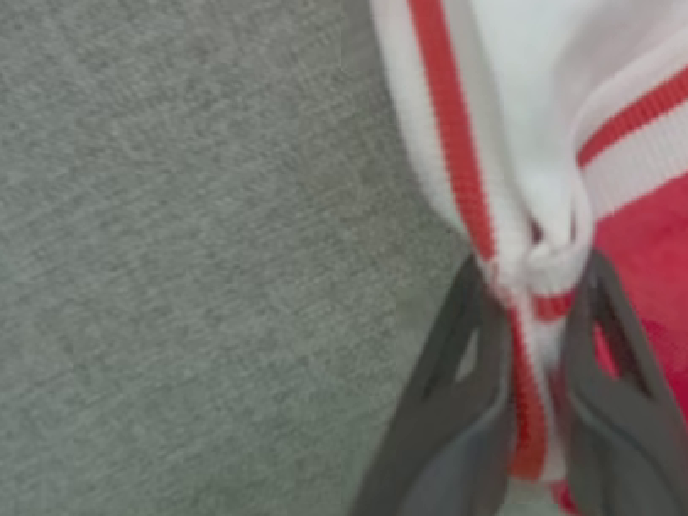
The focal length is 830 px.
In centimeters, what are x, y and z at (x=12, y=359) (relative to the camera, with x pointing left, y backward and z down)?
(4.7, -13.2, 1.4)

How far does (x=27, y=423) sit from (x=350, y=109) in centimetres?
6.7

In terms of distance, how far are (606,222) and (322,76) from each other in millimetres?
46

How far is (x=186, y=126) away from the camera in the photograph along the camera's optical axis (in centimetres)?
12.5

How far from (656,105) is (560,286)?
34mm

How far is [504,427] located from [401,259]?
0.050m

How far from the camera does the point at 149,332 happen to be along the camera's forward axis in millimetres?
130

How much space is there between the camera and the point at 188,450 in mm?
132

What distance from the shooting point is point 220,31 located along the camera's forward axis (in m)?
0.123

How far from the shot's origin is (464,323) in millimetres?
90

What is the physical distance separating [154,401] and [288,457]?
2.1 centimetres

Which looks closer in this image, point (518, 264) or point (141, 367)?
point (518, 264)

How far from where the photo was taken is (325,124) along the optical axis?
0.123 metres

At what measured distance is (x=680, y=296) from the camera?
0.376 feet

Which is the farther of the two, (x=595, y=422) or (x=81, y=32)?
(x=81, y=32)

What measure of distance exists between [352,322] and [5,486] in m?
0.057

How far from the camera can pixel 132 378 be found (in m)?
0.131

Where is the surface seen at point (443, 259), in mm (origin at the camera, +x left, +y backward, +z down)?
(-15, -124, 0)

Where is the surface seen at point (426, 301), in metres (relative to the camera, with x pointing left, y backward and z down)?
(-0.013, -0.125, 0.006)

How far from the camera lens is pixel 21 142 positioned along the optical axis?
5.02 inches
